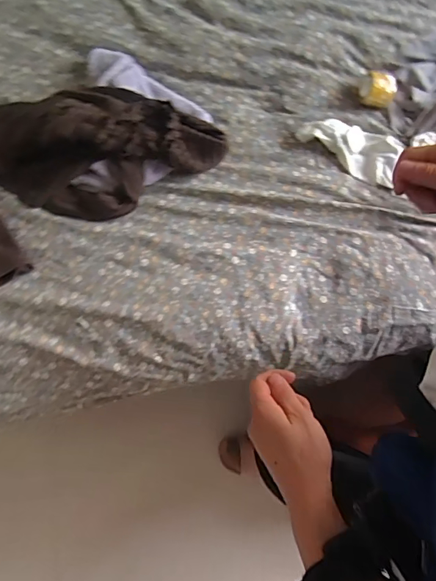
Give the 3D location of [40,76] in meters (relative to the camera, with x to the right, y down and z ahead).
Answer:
(-0.369, -0.450, 0.953)

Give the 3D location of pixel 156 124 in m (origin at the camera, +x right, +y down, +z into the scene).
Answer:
(-0.114, -0.309, 0.833)

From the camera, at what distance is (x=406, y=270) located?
80.1 centimetres

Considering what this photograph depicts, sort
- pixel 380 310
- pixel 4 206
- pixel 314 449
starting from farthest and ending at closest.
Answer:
pixel 4 206, pixel 380 310, pixel 314 449

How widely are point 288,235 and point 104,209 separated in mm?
350

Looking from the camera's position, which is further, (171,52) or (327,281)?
(171,52)

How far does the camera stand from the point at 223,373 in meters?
0.874

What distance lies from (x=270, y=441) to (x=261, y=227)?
49.1cm

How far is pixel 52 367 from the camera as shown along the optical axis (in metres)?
0.860

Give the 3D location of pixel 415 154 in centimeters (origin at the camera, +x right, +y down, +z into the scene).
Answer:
(19.3, -13.3, 41.8)

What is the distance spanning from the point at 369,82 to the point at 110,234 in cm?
60.4

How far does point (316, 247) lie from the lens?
83.8 cm

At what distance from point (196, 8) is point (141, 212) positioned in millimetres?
477

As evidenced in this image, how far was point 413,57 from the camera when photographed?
870mm

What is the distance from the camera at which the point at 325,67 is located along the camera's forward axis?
90.0 centimetres

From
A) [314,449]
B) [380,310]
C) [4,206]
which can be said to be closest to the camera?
[314,449]

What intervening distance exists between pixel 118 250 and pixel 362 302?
458mm

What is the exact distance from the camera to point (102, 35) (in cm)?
95.2

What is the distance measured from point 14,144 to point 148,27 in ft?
1.224

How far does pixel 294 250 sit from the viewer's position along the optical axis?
2.750 ft

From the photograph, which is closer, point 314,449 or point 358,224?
point 314,449

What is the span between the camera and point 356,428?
1212 mm

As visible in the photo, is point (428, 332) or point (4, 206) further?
point (4, 206)
